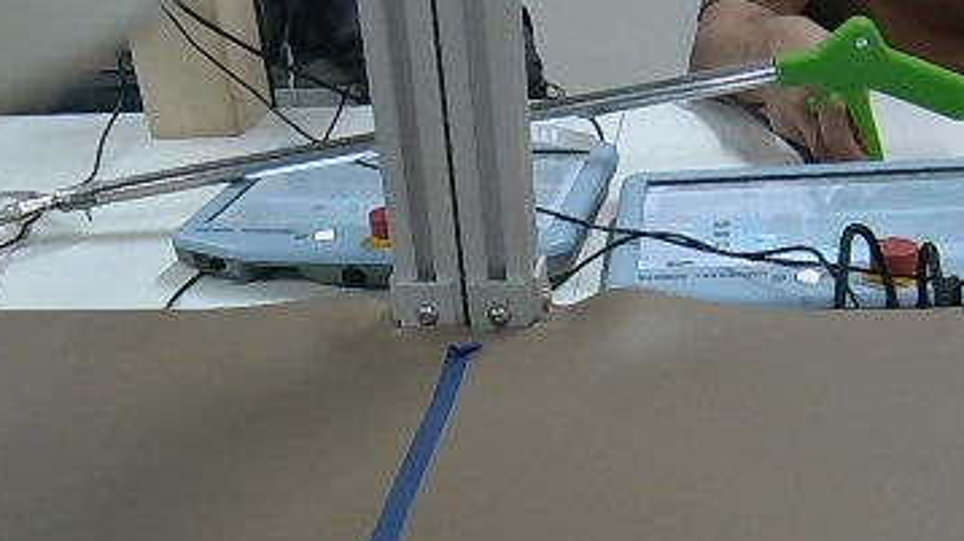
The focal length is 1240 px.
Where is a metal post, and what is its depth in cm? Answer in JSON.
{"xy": [440, 28], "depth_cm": 49.4}
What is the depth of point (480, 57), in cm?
50.0
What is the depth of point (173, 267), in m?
0.925
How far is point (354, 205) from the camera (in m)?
0.923
